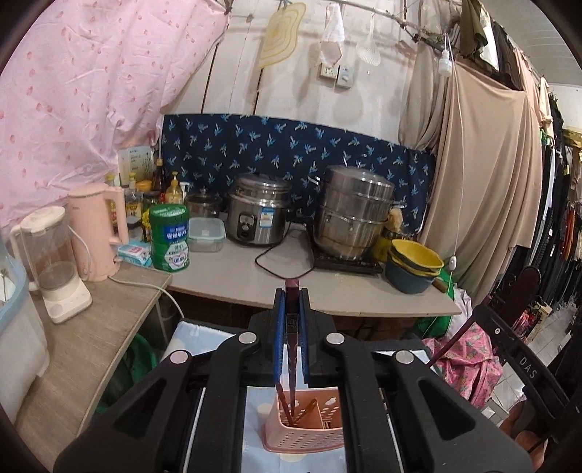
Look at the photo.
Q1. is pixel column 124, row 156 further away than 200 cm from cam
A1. Nope

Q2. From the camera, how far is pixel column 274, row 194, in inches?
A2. About 32.0 in

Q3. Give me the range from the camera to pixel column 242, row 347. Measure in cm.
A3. About 7.2 cm

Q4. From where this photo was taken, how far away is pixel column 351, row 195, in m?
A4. About 0.715 m

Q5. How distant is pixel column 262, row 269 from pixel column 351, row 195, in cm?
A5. About 38.7 cm

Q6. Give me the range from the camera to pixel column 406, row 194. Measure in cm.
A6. About 101.3 cm

